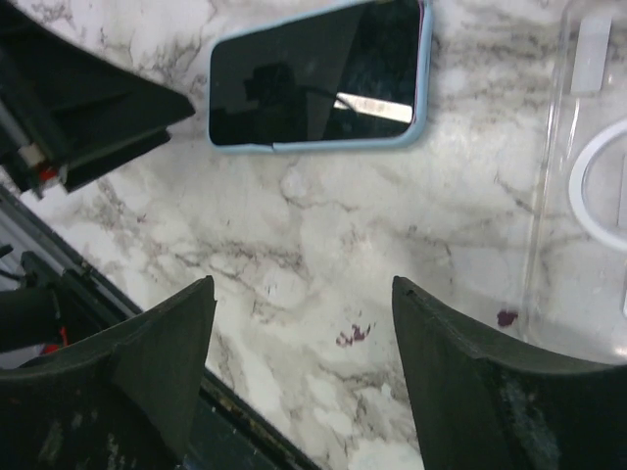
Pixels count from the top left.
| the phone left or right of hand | Right. |
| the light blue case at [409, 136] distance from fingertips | 9.4 centimeters. |
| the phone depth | 20.6 centimeters. |
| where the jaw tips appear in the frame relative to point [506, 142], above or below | Below. |
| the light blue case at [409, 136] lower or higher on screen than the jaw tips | Higher. |
